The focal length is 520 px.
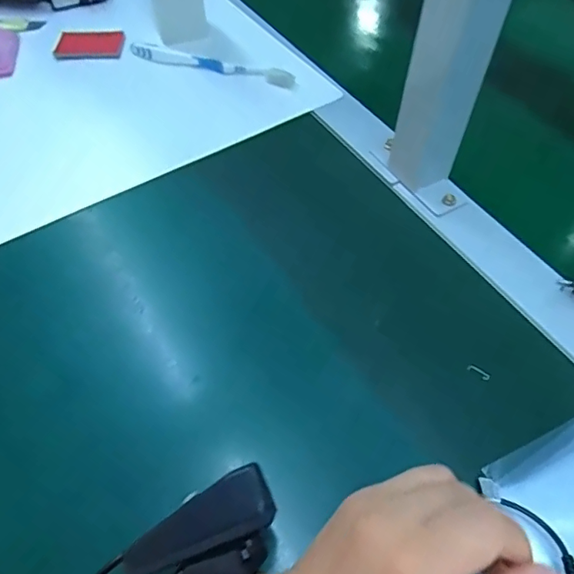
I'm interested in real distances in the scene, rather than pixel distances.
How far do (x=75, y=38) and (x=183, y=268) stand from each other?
0.973 ft

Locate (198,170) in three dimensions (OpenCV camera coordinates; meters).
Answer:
(-0.083, -0.110, 0.488)

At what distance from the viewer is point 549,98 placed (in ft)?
1.830

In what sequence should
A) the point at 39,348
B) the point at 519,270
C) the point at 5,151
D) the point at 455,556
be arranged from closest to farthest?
1. the point at 455,556
2. the point at 519,270
3. the point at 39,348
4. the point at 5,151

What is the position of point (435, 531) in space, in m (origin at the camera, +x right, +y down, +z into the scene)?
(0.055, 0.090, 0.190)

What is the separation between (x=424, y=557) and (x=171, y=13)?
1.937 ft

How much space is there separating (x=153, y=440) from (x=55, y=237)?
11.43 inches

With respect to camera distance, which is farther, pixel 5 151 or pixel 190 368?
pixel 5 151

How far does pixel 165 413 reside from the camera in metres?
0.624

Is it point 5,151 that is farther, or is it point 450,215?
point 5,151

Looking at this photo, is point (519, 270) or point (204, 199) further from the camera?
point (204, 199)

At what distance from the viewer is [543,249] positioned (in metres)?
0.585

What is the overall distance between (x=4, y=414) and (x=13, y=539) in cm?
15.3

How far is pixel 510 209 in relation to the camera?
59.2 cm

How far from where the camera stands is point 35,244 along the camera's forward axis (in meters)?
0.438

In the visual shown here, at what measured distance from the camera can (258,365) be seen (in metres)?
0.638

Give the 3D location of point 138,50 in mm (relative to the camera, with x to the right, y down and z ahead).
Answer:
(-165, -262, 572)

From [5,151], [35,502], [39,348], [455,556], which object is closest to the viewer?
[455,556]

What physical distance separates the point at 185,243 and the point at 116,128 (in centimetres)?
41.7

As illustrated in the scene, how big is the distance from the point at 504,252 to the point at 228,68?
1.115 feet

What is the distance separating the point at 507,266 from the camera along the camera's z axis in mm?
415

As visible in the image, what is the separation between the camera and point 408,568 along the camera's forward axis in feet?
0.585

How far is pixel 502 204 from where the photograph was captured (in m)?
0.594
